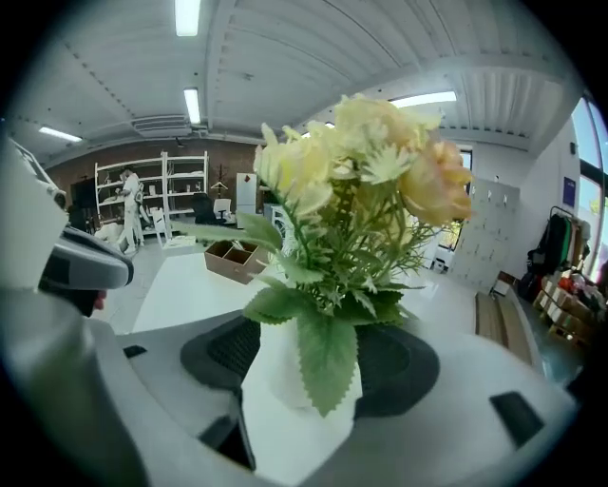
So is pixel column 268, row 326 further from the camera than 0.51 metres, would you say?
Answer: No
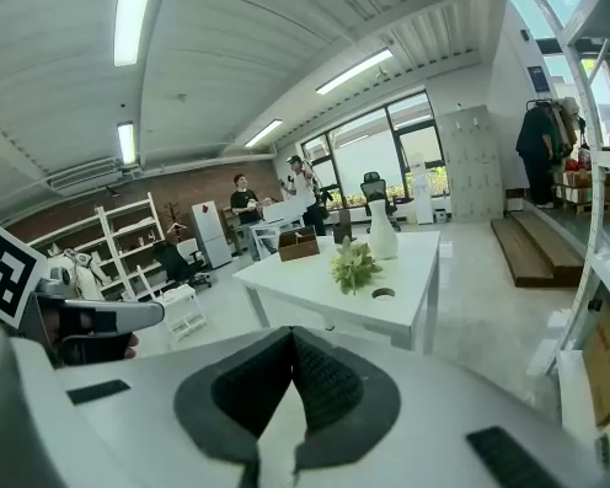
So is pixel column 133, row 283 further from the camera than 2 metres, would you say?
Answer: Yes
